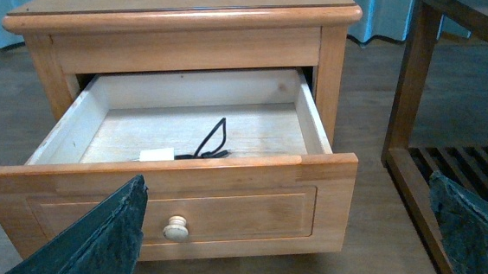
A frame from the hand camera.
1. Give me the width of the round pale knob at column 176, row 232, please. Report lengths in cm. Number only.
2.2
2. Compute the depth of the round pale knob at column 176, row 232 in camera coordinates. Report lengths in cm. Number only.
34.0
